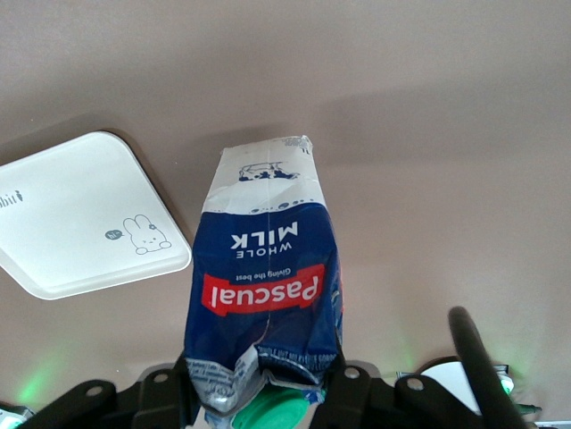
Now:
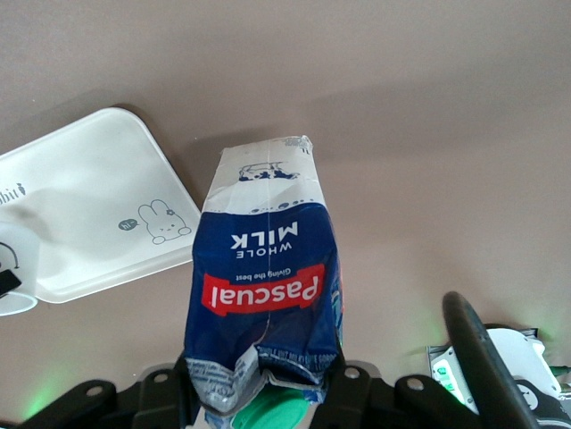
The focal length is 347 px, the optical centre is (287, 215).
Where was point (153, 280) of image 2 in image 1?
[136, 286]
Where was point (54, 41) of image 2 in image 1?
[50, 70]
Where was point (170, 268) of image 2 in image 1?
[153, 277]
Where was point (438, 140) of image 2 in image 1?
[405, 180]
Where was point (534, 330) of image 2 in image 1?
[506, 366]
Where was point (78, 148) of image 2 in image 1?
[70, 164]
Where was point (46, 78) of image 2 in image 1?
[43, 101]
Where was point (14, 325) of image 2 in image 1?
[10, 316]
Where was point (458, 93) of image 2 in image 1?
[424, 138]
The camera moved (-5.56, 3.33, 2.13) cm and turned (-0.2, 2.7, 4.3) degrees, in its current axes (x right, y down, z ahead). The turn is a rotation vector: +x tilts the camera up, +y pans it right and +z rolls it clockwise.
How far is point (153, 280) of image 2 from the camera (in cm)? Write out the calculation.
Match in image 1: (136, 286)
Lens distortion: small
Without the rotation = (136, 286) rotated by (0.2, -2.7, -4.3) degrees = (122, 298)
Shift in x = 122 - 153 = -31 px
Pixels from centre = 122 - 287 = -165 px
Depth = (focal length * move right - pixels from centre * move ahead) / shift = (347 * (-5.56) - (-165) * 2.13) / (-31) = (-1929.32 - (-351.45)) / (-31) = -1577.87 / (-31) = 50.9 cm
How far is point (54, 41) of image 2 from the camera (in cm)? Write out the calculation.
Match in image 1: (50, 70)
Lens distortion: small
Without the rotation = (50, 70) rotated by (0.2, -2.7, -4.3) degrees = (14, 83)
Shift in y = 83 - 41 = 42 px
Pixels from centre = 83 - 215 = -132 px
Depth = (focal length * move down - pixels from centre * move ahead) / shift = (347 * 3.33 - (-132) * 2.13) / 42 = (1155.51 - (-281.16)) / 42 = 1436.67 / 42 = 34.2 cm
